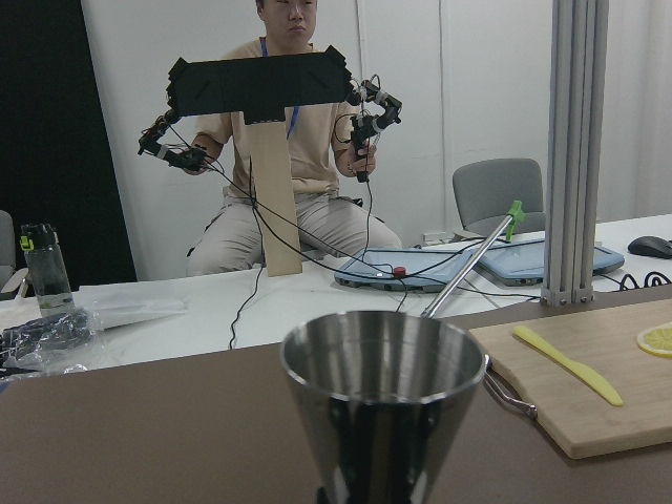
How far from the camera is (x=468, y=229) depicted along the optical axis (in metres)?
2.107

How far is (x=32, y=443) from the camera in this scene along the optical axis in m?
0.518

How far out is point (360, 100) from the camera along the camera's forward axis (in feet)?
4.125

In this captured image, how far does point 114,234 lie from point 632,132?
2.622m

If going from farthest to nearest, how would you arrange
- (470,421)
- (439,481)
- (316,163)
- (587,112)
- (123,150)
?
1. (123,150)
2. (316,163)
3. (587,112)
4. (470,421)
5. (439,481)

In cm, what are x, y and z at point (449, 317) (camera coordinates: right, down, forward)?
(16.6, 9.2, 71.5)

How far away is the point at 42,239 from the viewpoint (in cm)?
102.6

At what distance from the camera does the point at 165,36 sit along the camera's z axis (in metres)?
2.263

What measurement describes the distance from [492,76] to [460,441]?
2503mm

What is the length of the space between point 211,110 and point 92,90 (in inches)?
52.68

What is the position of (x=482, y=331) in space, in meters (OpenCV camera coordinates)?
(0.189, 0.099, 0.634)

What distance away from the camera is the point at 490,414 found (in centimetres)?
49.7

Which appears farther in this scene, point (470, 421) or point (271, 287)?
point (271, 287)

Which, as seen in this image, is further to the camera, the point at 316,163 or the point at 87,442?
the point at 316,163

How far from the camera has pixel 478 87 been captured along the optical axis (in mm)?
2587

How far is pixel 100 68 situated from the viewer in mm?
2247

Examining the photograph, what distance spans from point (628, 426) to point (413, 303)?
61.0 centimetres

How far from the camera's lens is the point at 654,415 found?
0.446 metres

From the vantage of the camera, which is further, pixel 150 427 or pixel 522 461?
pixel 150 427

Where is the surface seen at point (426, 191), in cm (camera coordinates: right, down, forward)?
(49.9, -34.9, 269.9)

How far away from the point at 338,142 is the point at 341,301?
2.553 feet

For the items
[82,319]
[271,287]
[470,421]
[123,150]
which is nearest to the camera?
[470,421]

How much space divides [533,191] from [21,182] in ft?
7.569
